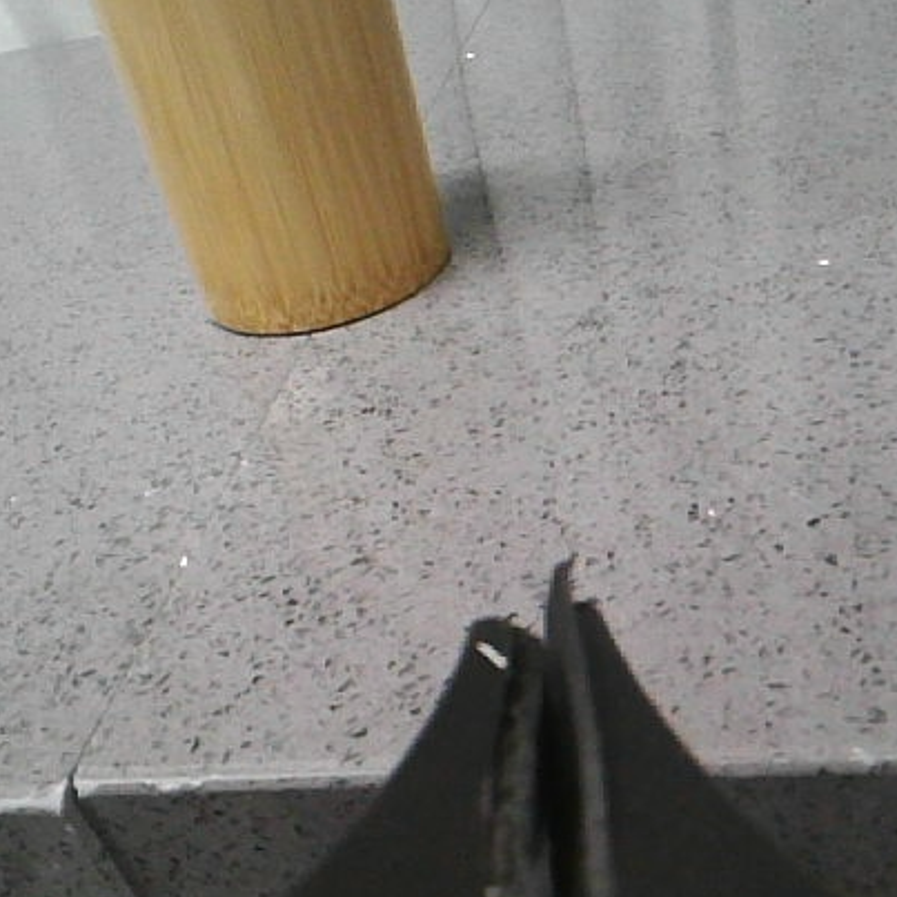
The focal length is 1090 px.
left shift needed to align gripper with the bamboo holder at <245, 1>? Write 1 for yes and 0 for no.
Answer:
1
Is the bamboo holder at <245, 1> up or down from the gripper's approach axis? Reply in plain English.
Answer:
For pointing at the bamboo holder at <245, 1>, the required vertical shift in the tool frame is up.
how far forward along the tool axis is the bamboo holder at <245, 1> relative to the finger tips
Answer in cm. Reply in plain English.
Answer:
The gripper's remaining advance to be level with the bamboo holder at <245, 1> is 19 centimetres.
